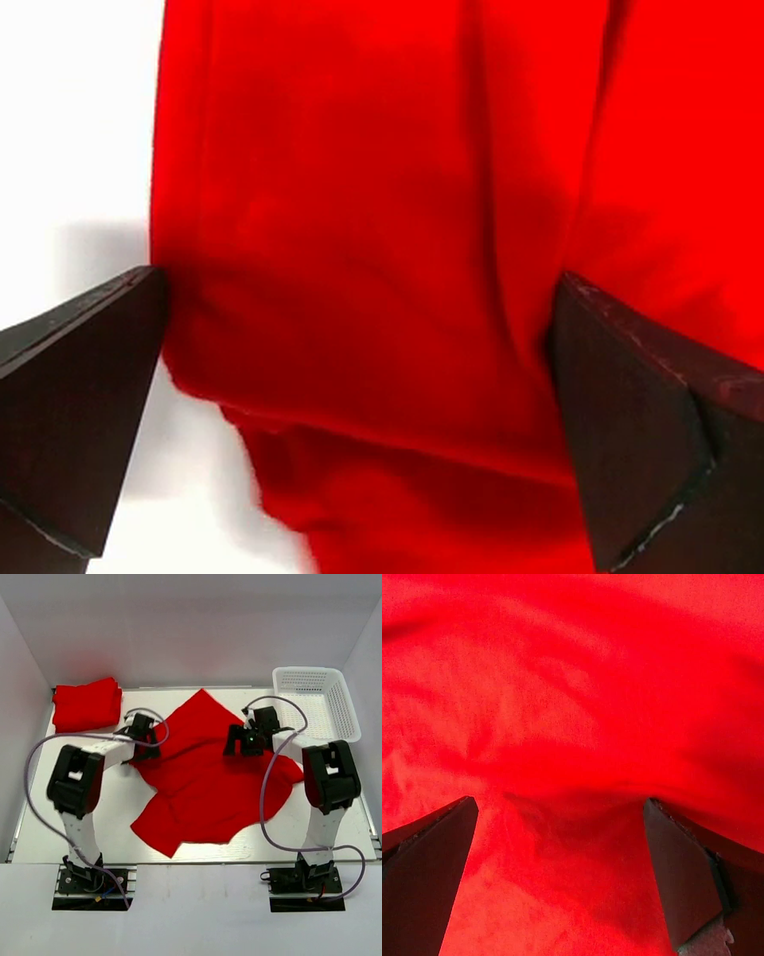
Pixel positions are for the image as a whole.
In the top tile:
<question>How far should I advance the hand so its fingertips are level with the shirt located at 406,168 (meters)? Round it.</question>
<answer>0.01</answer>
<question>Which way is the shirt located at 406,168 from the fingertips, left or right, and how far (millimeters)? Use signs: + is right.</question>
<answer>12</answer>
